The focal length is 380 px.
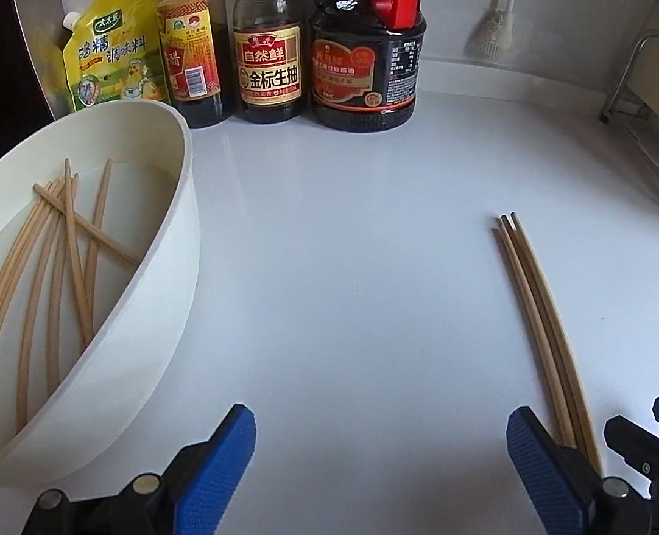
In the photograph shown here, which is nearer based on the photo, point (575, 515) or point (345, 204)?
point (575, 515)

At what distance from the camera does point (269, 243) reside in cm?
25.0

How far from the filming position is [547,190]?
284mm

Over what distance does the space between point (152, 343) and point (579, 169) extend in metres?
0.39

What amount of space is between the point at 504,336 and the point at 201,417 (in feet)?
0.59

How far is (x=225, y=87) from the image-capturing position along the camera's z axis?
1.086ft

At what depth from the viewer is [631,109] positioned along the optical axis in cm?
36.3

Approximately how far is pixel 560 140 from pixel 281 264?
12.94 inches

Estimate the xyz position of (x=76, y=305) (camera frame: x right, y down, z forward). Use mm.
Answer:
(-163, 18, 198)

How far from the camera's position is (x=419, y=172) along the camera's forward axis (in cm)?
29.3

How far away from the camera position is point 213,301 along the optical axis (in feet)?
0.73

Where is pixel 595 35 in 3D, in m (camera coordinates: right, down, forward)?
(0.305, -0.302, 0.304)

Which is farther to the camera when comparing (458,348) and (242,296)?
(242,296)

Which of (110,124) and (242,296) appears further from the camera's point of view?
(110,124)

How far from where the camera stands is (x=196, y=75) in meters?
0.30

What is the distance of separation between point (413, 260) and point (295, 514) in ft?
0.55

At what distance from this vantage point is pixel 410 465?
0.16 m

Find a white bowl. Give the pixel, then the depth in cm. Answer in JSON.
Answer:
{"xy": [163, 292], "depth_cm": 15.8}
